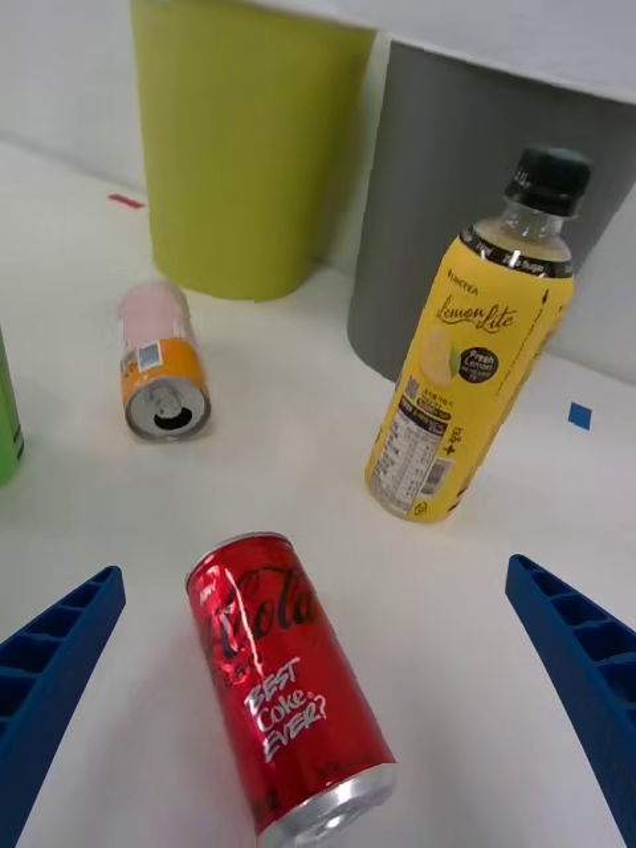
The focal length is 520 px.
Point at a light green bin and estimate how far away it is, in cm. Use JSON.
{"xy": [237, 138], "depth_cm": 40.9}
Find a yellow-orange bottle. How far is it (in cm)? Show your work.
Position in the image: (469, 362)
Edges: (400, 516), (563, 150)
Apparent size = √((563 − 400)² + (516 − 150)²) = 401 px
Physical size ≈ 20.6 cm
Distance from the camera = focal length × physical size ÷ apparent size = 520 × 20.6 ÷ 401 = 26.7 cm
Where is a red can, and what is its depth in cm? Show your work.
Position in the image: (288, 679)
Edges: (220, 708), (353, 671)
Apparent size = √((353 − 220)² + (708 − 671)²) = 138 px
Physical size ≈ 5.1 cm
Distance from the camera = focal length × physical size ÷ apparent size = 520 × 5.1 ÷ 138 = 19.2 cm
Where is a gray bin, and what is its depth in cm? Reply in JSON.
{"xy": [464, 199], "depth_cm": 33.8}
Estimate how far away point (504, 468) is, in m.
0.384
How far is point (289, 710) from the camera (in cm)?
17.5
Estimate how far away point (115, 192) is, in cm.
66.7
